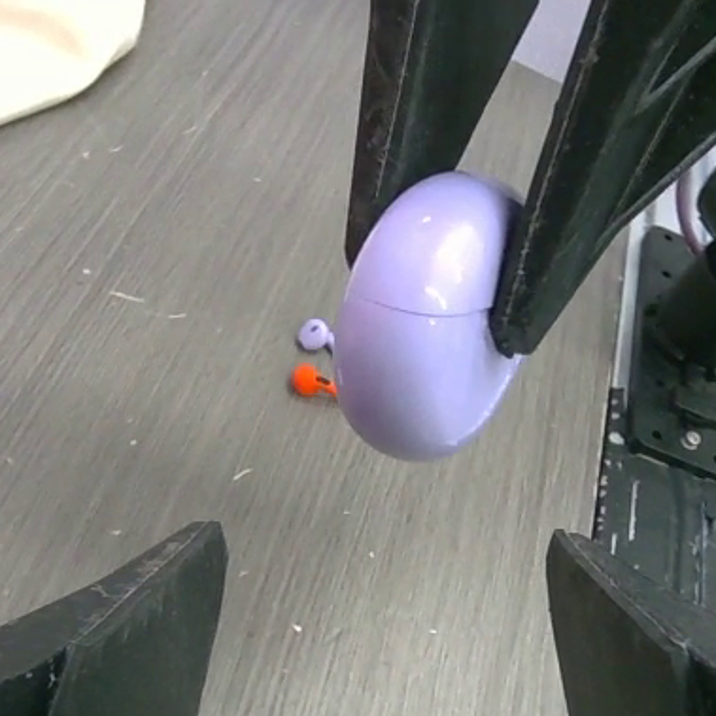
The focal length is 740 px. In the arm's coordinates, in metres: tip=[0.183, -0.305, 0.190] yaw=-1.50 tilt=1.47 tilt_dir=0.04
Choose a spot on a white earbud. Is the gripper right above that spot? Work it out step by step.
White earbud: at (314, 335)
Spot straight below the gripper: (382, 540)
Gap right in the image ~ 0.002 m
Gap up in the image ~ 0.195 m
Image right, in the arm's axes = (cos(yaw), sin(yaw)) = (cos(-1.50), sin(-1.50)) = (0.071, -0.997)
Image up, in the arm's axes = (-sin(yaw), cos(yaw)) = (0.997, 0.071)
Move = gap right * image right + gap up * image up = 0.002 * (0.071, -0.997) + 0.195 * (0.997, 0.071) = (0.195, 0.012) m
New position = tip + move = (0.183, -0.305) + (0.195, 0.012) = (0.378, -0.293) m
Length of the move = sqrt(0.195**2 + 0.012**2) = 0.195 m
Lined up (within 0.02 m)? 0.195 >= 0.02, so no
